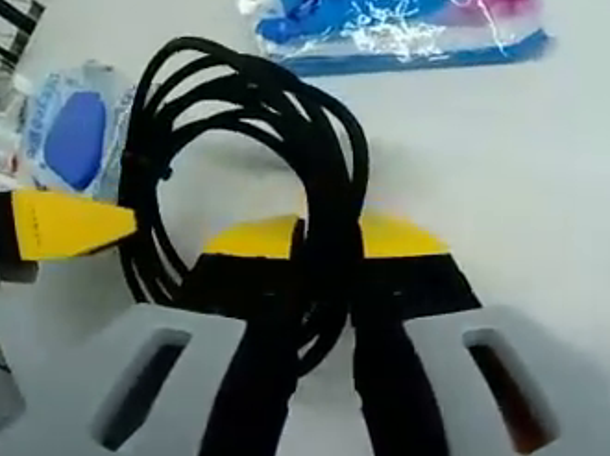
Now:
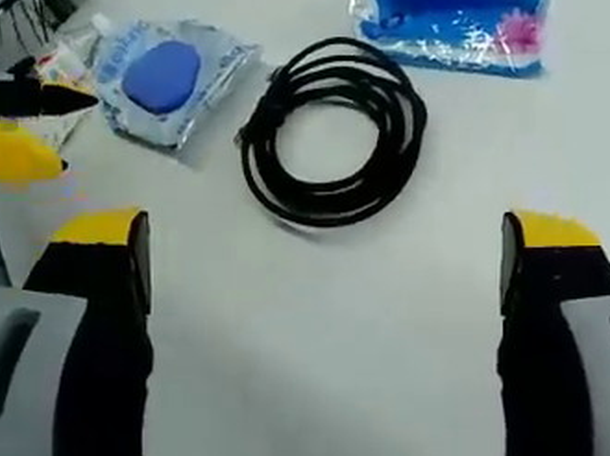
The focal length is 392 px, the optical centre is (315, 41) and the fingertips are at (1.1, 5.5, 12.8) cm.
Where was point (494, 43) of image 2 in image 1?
[465, 10]
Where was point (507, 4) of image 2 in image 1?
out of view
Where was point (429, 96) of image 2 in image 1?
[381, 120]
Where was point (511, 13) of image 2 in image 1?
out of view
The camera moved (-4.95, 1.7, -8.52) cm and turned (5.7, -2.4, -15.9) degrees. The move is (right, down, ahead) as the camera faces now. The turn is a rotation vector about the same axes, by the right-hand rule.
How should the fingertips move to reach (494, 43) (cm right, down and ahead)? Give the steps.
Match in image 1: (465, 10)
Lens distortion: noticeable, but triangulation still works here
Corrected for the turn = (465, 10) rotated by (-5.7, 2.4, 15.9) degrees = (482, 94)
Shift in y = 94 - 43 = 51 px
Pixels from centre = 94 - 41 = 53 px
Depth = (focal length · move down - pixels from centre · move ahead) / shift = (392 · 1.7 - 53 · (-8.52)) / 51 = (666.4 - (-451.56)) / 51 = 1117.96 / 51 = 21.9 cm
Right of the camera ≈ 10.9 cm
Down from the camera ≈ 0.1 cm
From the fingertips = (right, down, depth) - fingertips = (10.9, 0.1, 21.9) - (1.1, 5.5, 12.8) = (9.8, -5.4, 9.1) cm
Would the fingertips close on that exact spot? no
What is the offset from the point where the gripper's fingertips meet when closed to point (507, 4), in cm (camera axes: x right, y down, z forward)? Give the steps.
Match in image 1: out of view, so can't triangulate
Depth ≈ 22.9 cm
Right of the camera ≈ 12.3 cm
Down from the camera ≈ -2.4 cm
From the fingertips = (right, down, depth) - fingertips = (12.3, -2.4, 22.9) - (1.1, 5.5, 12.8) = (11.2, -7.9, 10.1) cm
Would the fingertips close on that exact spot? no
